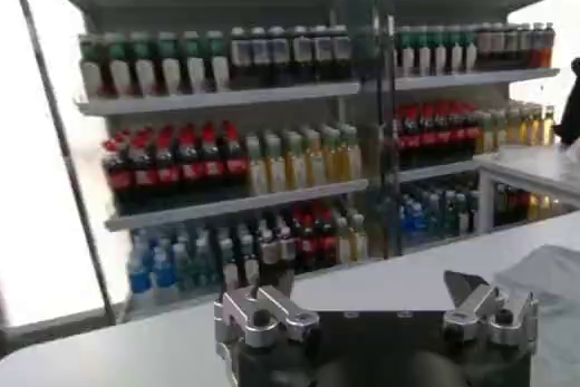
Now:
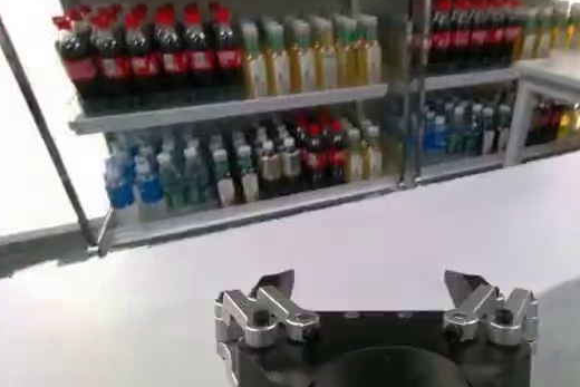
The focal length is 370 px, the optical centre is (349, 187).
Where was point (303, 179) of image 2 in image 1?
[299, 262]
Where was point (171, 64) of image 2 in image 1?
[189, 172]
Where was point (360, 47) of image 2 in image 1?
[344, 150]
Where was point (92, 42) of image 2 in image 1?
[129, 158]
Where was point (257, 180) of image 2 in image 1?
[257, 264]
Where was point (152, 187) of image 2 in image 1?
[166, 274]
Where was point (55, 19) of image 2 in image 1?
[102, 143]
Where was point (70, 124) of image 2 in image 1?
[105, 223]
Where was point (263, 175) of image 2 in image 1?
[263, 260]
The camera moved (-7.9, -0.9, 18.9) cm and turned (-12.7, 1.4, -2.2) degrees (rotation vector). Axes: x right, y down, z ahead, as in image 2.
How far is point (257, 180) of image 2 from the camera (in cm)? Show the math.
Same point in image 1: (257, 264)
Lens distortion: small
Corrected for the turn = (257, 264) rotated by (12.7, -1.4, 2.2) degrees = (248, 177)
Parallax in x = 248 - 257 = -9 px, too small to triangulate
Depth ~ 120.2 cm
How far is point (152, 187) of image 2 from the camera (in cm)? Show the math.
Same point in image 1: (166, 274)
Lens distortion: small
Corrected for the turn = (166, 274) rotated by (12.7, -1.4, 2.2) degrees = (158, 184)
Parallax in x = 158 - 152 = 6 px, too small to triangulate
Depth ~ 106.9 cm
